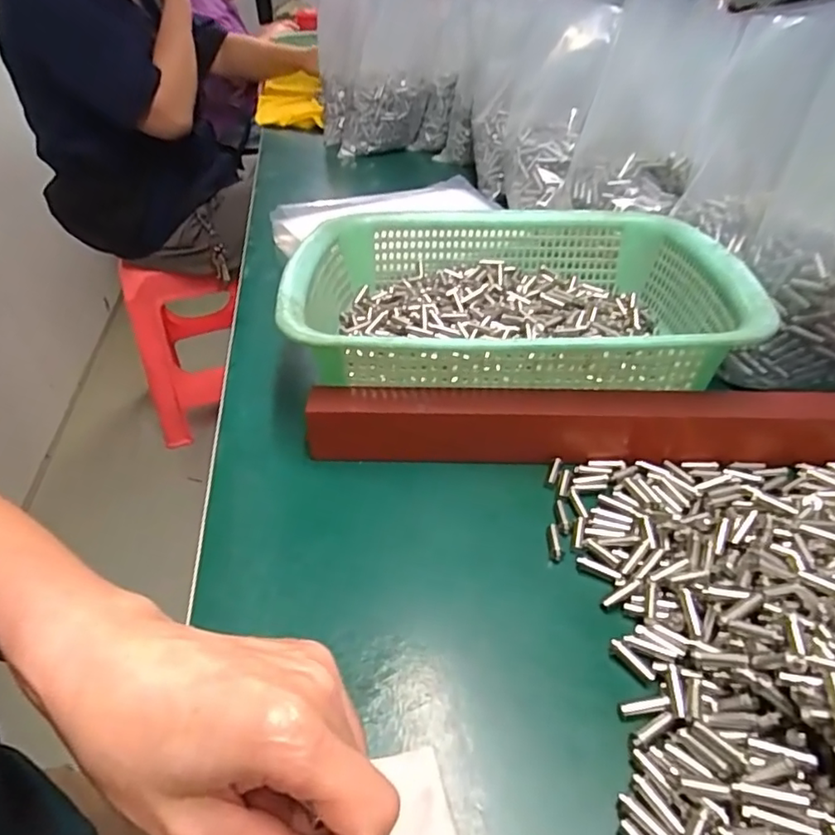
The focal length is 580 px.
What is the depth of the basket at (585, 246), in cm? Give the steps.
Endpoints: (274, 308), (776, 308)
Real size ≈ 36.2 cm
Size in the image = 776 - 274 = 502 px
Depth = focal length · real size / size in the image = 580 · 36.2 / 502 = 41.8 cm
